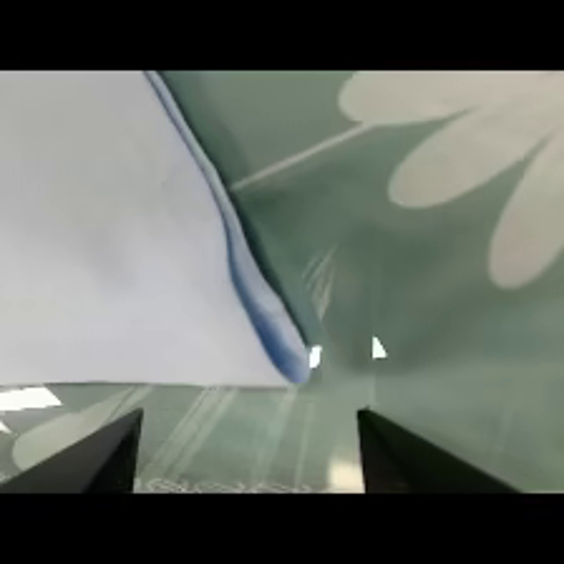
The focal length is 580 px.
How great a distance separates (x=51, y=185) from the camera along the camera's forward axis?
0.20 m

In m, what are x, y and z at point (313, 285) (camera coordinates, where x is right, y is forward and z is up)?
(0.021, 0.177, 0.008)

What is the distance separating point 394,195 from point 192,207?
0.206ft

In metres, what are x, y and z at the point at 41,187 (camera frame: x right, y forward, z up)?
(-0.071, 0.203, 0.044)

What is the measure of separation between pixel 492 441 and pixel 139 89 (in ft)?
0.50

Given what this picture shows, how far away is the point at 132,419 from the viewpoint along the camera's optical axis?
0.18 metres

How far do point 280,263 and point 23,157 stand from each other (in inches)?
3.81

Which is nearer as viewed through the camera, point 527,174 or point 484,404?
point 527,174

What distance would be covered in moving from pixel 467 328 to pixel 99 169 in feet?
0.40

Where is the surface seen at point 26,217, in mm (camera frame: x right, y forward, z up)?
(-82, 217, 36)

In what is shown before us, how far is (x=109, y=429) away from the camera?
174 millimetres

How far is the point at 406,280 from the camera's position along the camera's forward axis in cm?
16.1

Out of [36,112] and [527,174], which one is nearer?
[527,174]

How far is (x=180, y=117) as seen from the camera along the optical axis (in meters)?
0.16

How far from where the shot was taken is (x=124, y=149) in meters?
0.18

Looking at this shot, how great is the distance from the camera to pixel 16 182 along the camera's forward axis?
207mm

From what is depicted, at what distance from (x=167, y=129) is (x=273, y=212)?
1.50 inches

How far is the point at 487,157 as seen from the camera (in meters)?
0.13

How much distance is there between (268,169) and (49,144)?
3.07 inches

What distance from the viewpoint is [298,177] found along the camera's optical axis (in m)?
0.15
